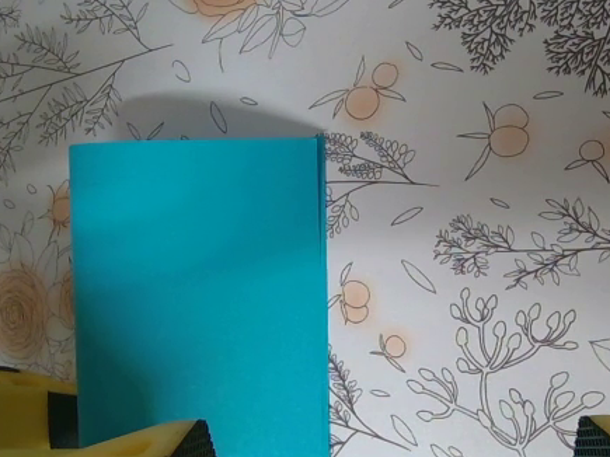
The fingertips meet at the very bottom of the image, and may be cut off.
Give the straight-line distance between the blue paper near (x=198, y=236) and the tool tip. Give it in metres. 0.109 m.
